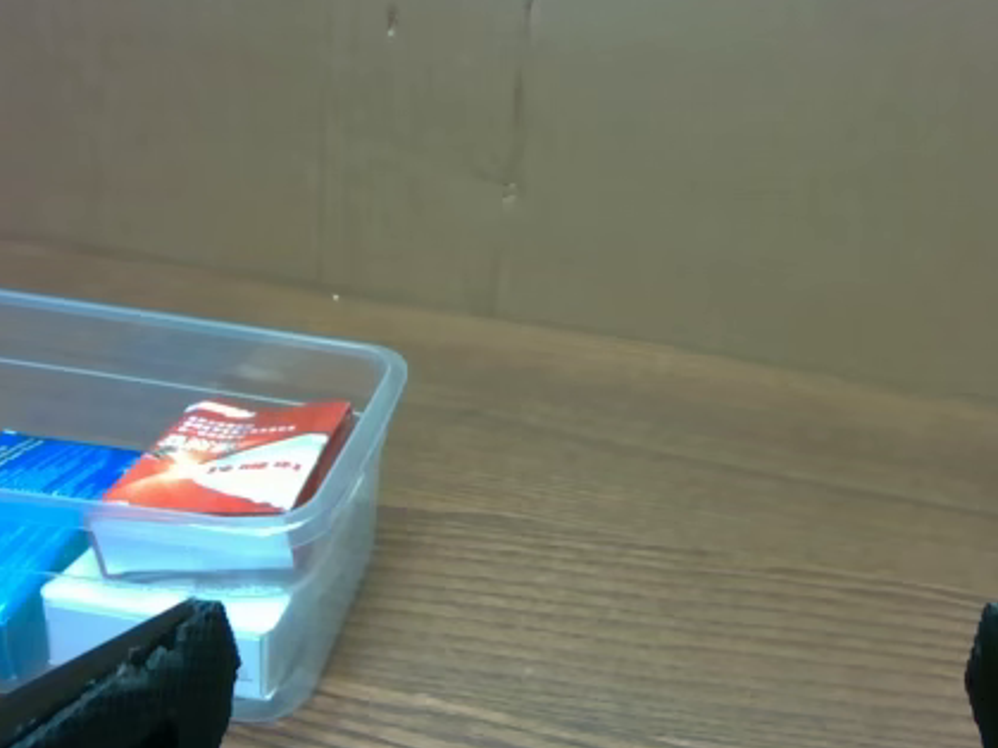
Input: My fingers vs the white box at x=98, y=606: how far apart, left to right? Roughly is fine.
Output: left 7 in
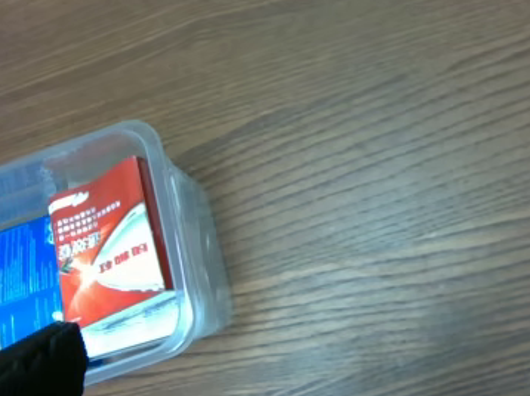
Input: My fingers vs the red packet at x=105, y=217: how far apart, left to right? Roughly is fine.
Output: left 5 in
